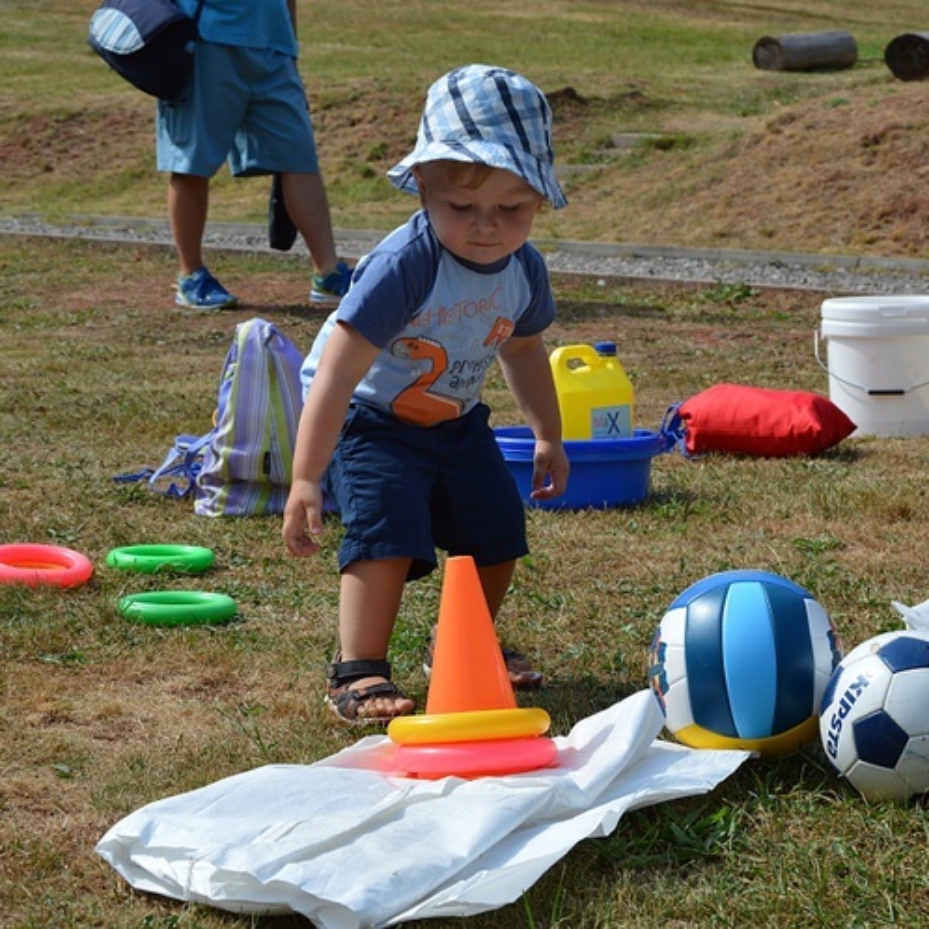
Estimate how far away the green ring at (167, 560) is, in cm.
483.2
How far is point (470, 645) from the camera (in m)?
3.312
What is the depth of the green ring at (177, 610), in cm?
430.9
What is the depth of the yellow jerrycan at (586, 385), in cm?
592.2
